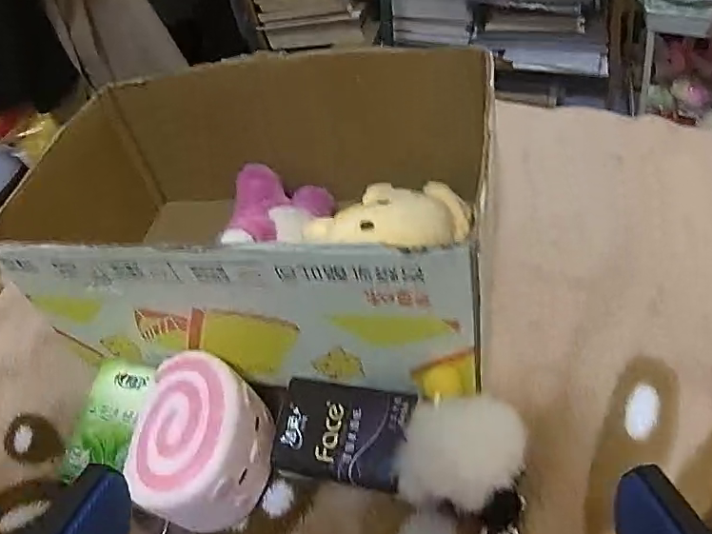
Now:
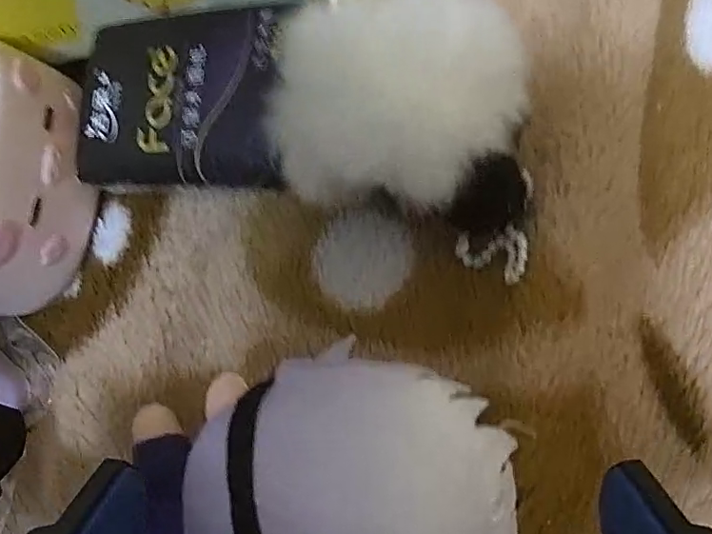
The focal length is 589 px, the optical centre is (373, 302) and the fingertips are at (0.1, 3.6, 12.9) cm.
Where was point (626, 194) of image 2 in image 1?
[576, 509]
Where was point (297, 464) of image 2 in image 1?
out of view
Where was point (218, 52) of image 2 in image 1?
[368, 414]
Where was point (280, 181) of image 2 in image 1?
[395, 490]
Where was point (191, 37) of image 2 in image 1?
[352, 401]
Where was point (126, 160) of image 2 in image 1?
[303, 460]
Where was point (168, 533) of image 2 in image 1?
out of view
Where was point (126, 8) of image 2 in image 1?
[312, 371]
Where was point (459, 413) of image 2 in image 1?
out of view
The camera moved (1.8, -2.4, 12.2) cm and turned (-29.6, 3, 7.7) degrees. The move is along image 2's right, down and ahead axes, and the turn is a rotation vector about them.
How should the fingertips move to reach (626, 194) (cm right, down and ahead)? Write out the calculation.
In image 1: (576, 509)
Lens distortion: too large to triangulate
Depth ≈ 13.2 cm
Right of the camera ≈ 6.2 cm
Down from the camera ≈ -2.6 cm
From the fingertips = (right, down, depth) - fingertips = (6.2, -2.6, 13.2) - (0.1, 3.6, 12.9) = (6.1, -6.2, 0.3) cm
If I closed now, would that point be between the fingertips? no
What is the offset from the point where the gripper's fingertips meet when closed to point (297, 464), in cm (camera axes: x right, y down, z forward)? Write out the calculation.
In image 1: out of view, so can't triangulate
Depth ≈ 10.3 cm
Right of the camera = (x - centre x) * depth / focal length = (297 - 373) * 10.3 / 589 = -1.3 cm
Down from the camera = (y - centre y) * depth / focal length = (464 - 302) * 10.3 / 589 = 2.8 cm
From the fingertips = (right, down, depth) - fingertips = (-1.3, 2.8, 10.3) - (0.1, 3.6, 12.9) = (-1.4, -0.8, -2.6) cm
If I closed now, would that point be between the fingertips? maybe
